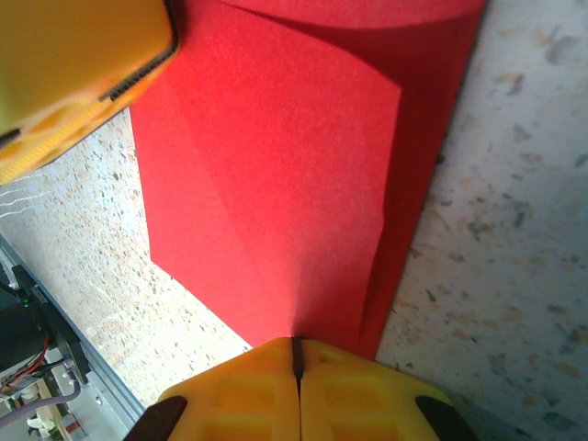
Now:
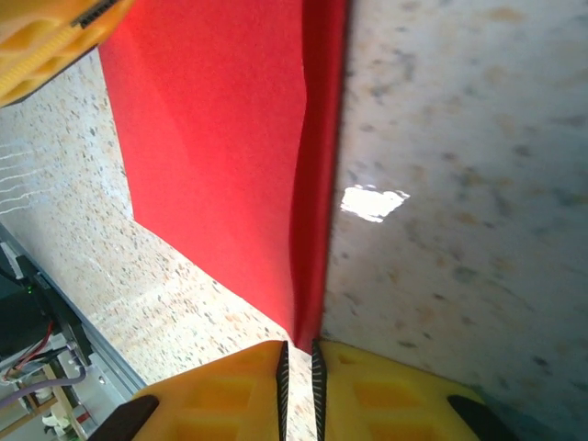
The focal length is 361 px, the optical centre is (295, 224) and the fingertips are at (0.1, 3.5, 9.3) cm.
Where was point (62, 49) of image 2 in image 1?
[92, 119]
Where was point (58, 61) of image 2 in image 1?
[87, 127]
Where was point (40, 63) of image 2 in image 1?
[70, 133]
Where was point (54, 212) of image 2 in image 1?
[61, 236]
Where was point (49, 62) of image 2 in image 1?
[78, 131]
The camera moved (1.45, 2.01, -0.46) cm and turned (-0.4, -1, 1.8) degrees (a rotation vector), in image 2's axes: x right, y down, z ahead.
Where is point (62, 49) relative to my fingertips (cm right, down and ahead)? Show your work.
Match in image 1: (92, 119)
Lens distortion: small
With the camera's turn undone = (92, 119) rotated by (0.4, 1, -1.8) degrees = (97, 124)
Parallax in y = 124 − 49 = 75 px
Pixels from centre = 124 − 224 = -100 px
Depth = (focal length × move down − pixels from centre × move ahead) / parallax = (361 × 2.01 − (-100) × (-0.46)) / 75 = (725.61 − 46) / 75 = 679.61 / 75 = 9.1 cm
Right of the camera = (x − centre x) × depth / focal length = (62 − 295) × 9.1 / 361 = -5.9 cm
Down from the camera = (y − centre y) × depth / focal length = (49 − 224) × 9.1 / 361 = -4.4 cm
From the fingertips = (right, down, depth) − fingertips = (-5.9, -4.4, 9.1) − (0.1, 3.5, 9.3) = (-6.0, -7.9, -0.2) cm
If I closed now, would that point be between the fingertips? no
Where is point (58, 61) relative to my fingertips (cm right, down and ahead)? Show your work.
Match in image 1: (87, 127)
Lens distortion: small
With the camera's turn undone = (87, 127) rotated by (0.4, 1, -1.8) degrees = (92, 132)
Parallax in y = 132 − 61 = 71 px
Pixels from centre = 132 − 224 = -92 px
Depth = (focal length × move down − pixels from centre × move ahead) / parallax = (361 × 2.01 − (-92) × (-0.46)) / 71 = (725.61 − 42.32) / 71 = 683.29 / 71 = 9.6 cm
Right of the camera = (x − centre x) × depth / focal length = (58 − 295) × 9.6 / 361 = -6.3 cm
Down from the camera = (y − centre y) × depth / focal length = (61 − 224) × 9.6 / 361 = -4.3 cm
From the fingertips = (right, down, depth) − fingertips = (-6.3, -4.3, 9.6) − (0.1, 3.5, 9.3) = (-6.4, -7.8, 0.3) cm
If I closed now, would that point be between the fingertips? no
